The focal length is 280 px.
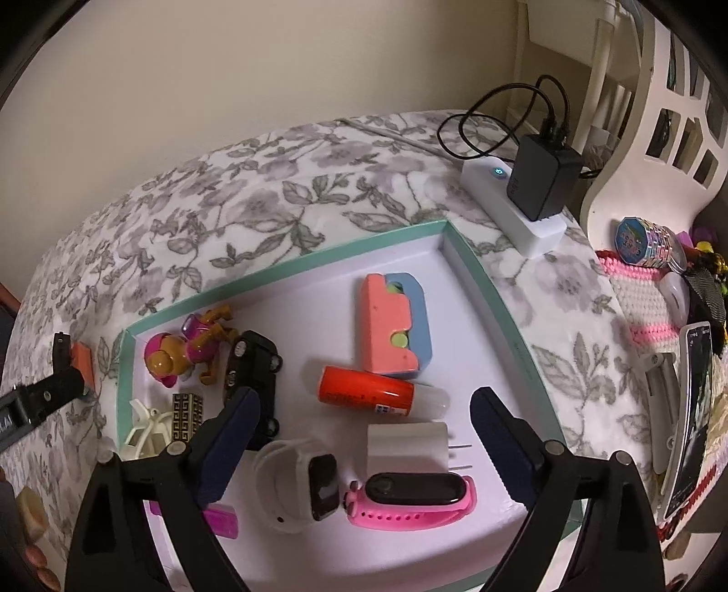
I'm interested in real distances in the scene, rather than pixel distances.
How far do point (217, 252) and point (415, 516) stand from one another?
10.78 inches

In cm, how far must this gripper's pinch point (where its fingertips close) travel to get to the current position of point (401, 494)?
5.3

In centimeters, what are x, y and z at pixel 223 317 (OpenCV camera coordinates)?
(-10.3, 0.4, 19.0)

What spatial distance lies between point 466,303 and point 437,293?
22 millimetres

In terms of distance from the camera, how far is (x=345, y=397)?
0.146m

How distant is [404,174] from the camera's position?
10.57 inches

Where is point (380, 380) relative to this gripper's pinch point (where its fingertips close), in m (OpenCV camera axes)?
(0.008, 0.000, 0.019)

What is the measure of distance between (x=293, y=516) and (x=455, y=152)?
390 millimetres

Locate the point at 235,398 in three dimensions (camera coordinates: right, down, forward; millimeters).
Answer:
(-49, 33, 95)

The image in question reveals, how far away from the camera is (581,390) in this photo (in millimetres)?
150

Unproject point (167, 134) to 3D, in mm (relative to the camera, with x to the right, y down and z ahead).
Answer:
(-347, -318, 328)

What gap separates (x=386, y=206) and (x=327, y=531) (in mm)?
265

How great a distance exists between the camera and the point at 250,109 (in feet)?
1.102

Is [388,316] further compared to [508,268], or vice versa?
[508,268]

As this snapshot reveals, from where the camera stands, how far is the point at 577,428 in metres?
0.138

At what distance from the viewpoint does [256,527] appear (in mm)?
131

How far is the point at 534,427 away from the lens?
139mm

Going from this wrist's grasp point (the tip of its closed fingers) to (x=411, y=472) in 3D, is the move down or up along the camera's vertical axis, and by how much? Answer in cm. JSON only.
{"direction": "down", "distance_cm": 4.2}

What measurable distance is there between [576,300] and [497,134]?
28.5cm

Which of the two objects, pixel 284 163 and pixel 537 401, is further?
pixel 284 163

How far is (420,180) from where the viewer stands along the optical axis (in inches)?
10.25

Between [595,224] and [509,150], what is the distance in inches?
6.21

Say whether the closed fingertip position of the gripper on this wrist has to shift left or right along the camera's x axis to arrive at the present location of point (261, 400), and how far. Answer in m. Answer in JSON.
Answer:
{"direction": "left", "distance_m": 0.063}

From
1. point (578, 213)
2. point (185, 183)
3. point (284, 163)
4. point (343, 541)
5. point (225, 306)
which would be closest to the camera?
point (343, 541)

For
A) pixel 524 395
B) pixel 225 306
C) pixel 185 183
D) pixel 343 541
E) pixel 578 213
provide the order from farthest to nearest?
pixel 185 183 → pixel 578 213 → pixel 225 306 → pixel 524 395 → pixel 343 541

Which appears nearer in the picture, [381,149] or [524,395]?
[524,395]

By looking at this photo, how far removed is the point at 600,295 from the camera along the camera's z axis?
18.3cm
